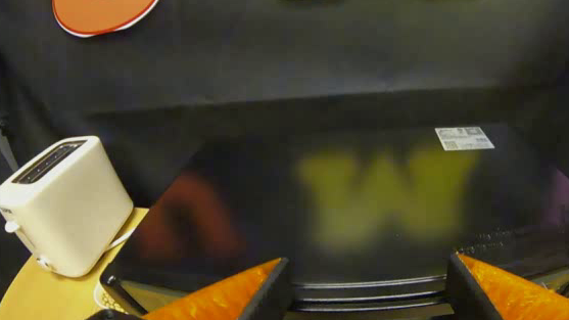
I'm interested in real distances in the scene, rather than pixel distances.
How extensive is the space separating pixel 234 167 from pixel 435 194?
0.503ft

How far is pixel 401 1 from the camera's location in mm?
389

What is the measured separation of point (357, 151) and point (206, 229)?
0.439 ft

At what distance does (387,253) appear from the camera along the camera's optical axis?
0.152m

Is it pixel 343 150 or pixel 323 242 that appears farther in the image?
pixel 343 150

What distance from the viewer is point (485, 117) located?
44.0 cm

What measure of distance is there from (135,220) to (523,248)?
561 mm

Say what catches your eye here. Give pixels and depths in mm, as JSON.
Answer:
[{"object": "electric oven", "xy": [377, 231], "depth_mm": 168}]

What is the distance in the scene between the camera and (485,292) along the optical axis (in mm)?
94

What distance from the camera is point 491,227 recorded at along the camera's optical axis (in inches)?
5.81

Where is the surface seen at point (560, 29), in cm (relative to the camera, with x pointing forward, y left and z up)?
(34.8, -43.8, 23.9)

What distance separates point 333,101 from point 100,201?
1.336 feet

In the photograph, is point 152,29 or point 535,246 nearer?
point 535,246

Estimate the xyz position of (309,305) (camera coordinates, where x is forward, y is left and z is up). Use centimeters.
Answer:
(13.6, -0.7, -7.5)

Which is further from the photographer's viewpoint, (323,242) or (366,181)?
(366,181)

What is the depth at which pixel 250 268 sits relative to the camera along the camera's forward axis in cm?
15.9

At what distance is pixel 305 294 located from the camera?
0.139 metres

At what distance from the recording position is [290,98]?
0.476 meters
